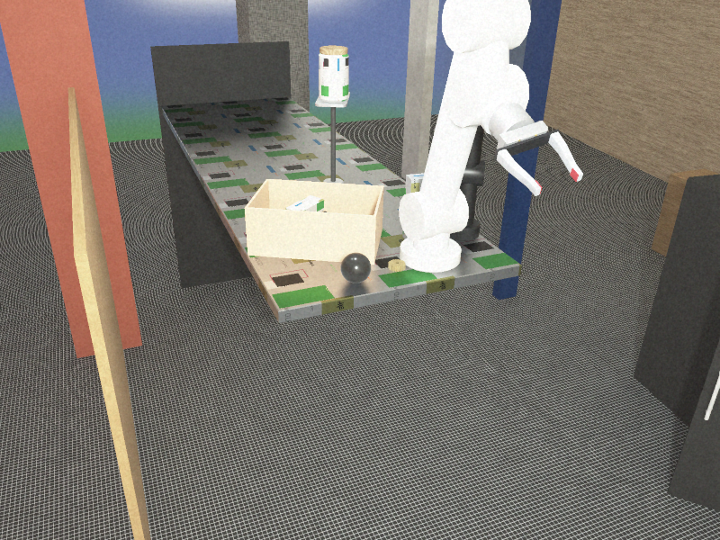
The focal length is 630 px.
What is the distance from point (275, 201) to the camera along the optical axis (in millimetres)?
1626

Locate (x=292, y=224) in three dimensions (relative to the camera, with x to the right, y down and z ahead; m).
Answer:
(-0.153, -0.104, 1.435)

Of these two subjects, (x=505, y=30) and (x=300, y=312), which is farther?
(x=300, y=312)

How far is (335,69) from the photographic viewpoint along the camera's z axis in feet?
5.630

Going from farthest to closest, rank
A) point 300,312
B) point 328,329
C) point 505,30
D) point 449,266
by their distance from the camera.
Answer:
1. point 328,329
2. point 449,266
3. point 300,312
4. point 505,30

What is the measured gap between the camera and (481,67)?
1.149 metres

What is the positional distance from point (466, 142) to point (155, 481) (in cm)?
152.3

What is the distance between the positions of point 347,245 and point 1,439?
1.602m

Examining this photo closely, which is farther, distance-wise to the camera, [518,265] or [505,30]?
[518,265]

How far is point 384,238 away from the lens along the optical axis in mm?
1588

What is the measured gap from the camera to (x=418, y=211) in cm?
137.5

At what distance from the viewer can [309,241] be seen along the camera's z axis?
1.450 metres

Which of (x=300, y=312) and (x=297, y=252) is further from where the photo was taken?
(x=297, y=252)

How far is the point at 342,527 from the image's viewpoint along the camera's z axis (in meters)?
1.917

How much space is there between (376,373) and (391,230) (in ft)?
3.649

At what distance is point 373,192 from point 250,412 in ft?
3.833

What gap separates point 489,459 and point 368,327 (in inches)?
36.45

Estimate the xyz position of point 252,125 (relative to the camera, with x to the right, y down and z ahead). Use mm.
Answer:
(-430, -577, 2519)

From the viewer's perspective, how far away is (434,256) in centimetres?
142.3

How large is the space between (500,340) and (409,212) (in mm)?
1586

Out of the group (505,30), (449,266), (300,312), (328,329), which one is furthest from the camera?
(328,329)

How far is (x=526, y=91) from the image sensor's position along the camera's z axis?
118.6 cm

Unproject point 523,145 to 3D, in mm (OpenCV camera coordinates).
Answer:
(290, -222, 1120)
